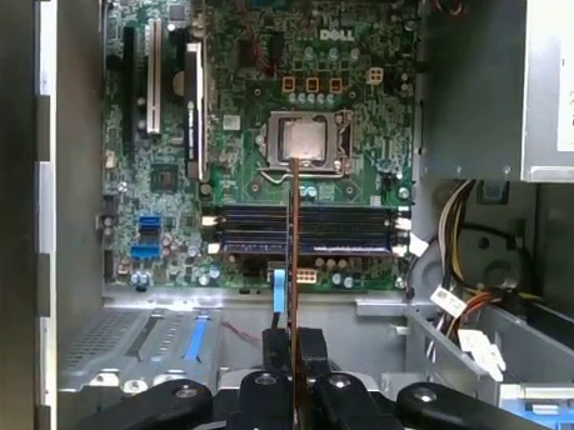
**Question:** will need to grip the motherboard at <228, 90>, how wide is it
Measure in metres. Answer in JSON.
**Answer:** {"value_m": 0.243}

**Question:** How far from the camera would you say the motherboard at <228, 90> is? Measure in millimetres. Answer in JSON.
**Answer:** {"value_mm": 390}

